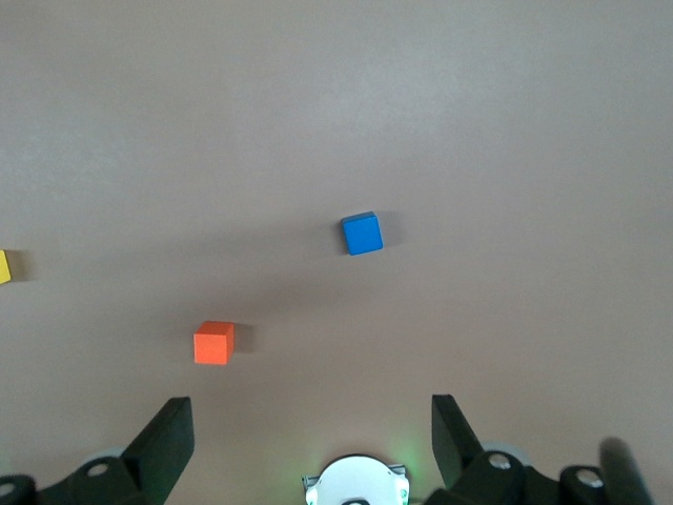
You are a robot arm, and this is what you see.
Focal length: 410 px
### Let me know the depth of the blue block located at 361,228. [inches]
22.8 in

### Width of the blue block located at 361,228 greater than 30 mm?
yes

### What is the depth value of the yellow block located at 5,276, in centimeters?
62.9 cm

